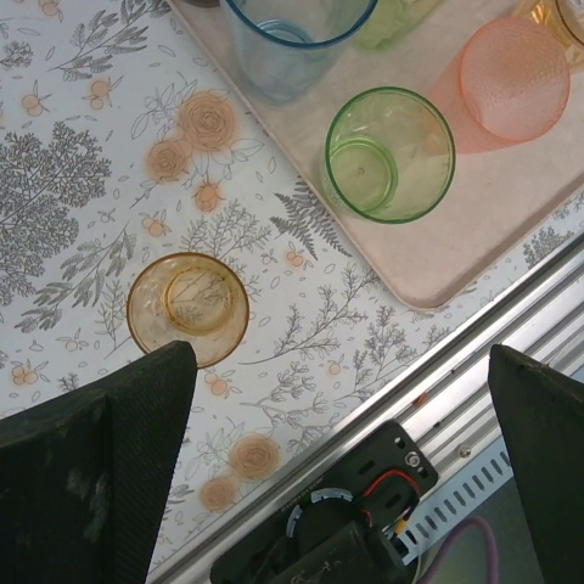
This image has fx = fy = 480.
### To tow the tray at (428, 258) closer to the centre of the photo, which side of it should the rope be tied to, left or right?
left

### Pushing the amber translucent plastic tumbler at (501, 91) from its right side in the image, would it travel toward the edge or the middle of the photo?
the middle

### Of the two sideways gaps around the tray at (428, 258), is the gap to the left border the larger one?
yes

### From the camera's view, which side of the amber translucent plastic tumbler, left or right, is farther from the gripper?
right

